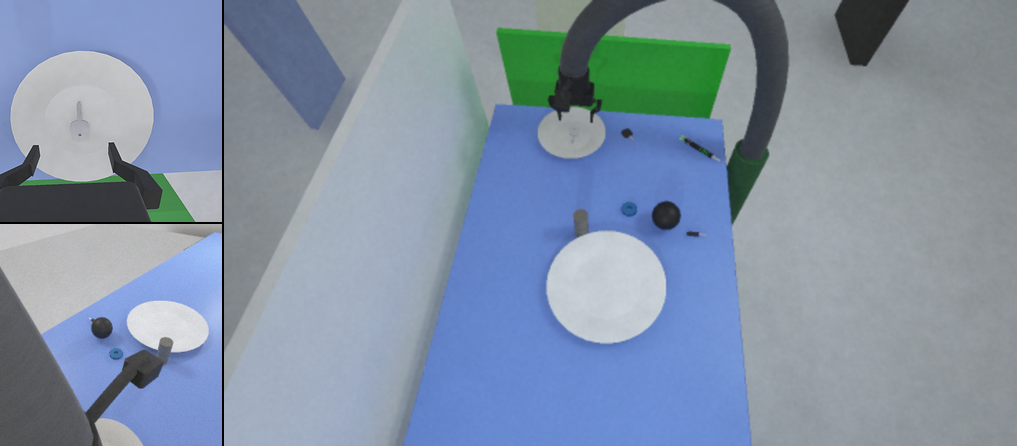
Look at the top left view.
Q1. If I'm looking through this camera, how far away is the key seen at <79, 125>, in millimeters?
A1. 213 millimeters

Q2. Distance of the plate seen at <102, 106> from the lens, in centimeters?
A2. 21.3 centimeters

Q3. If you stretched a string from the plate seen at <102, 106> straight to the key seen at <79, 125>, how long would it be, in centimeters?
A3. 3.8 centimeters

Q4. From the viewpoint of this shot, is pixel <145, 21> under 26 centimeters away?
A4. yes

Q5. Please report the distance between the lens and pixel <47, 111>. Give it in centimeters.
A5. 20.1 centimeters

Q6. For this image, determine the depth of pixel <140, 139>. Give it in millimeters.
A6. 228 millimeters

